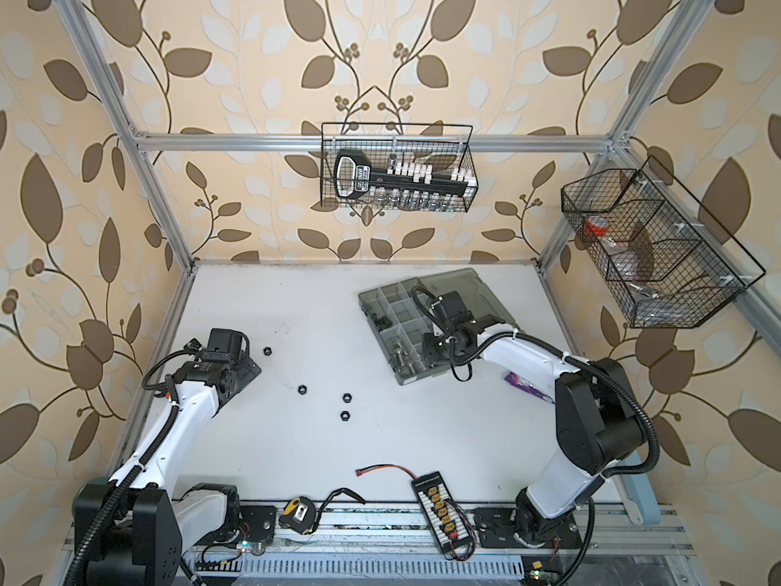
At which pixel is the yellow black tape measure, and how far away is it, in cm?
(299, 509), 74.8 cm
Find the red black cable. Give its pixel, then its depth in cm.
(363, 469), 82.9 cm
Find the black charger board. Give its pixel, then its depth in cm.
(447, 521), 74.7 cm
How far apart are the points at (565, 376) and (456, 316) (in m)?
0.264
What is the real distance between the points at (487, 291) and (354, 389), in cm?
52.4
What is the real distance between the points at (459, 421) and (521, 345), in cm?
38.8
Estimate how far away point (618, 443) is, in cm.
47.4
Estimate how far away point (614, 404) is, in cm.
50.8
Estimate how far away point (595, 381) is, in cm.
52.2
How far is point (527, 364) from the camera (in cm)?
56.4
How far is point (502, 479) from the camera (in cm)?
81.7
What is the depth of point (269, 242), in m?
1.202
